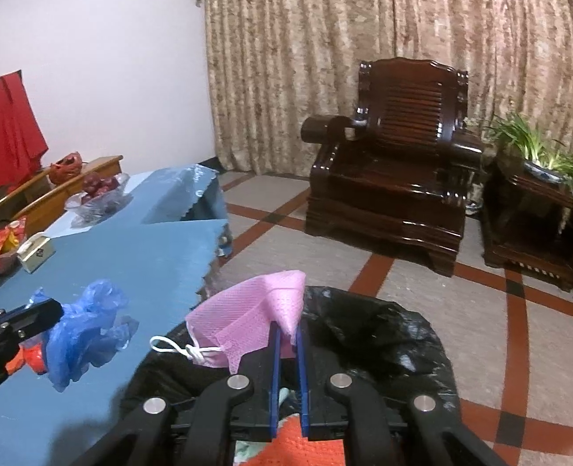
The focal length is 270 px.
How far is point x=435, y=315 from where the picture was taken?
Close to 0.89 m.
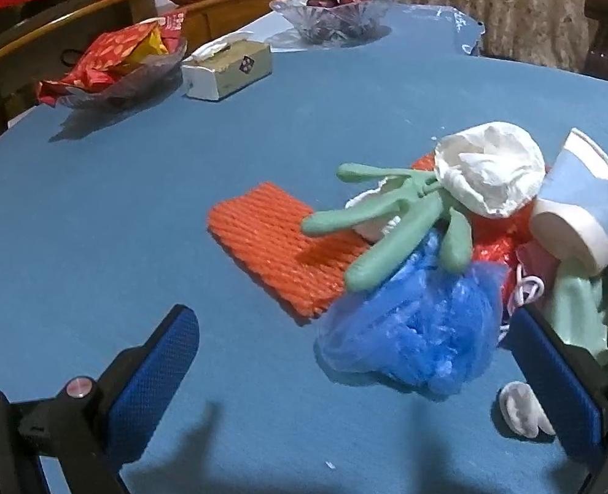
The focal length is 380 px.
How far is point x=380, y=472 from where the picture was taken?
Close to 0.15 m.
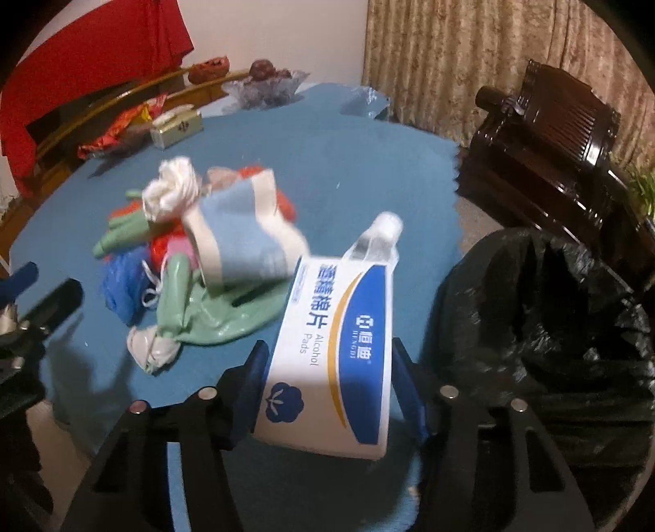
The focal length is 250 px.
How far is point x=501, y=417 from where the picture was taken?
Close to 0.06 m.
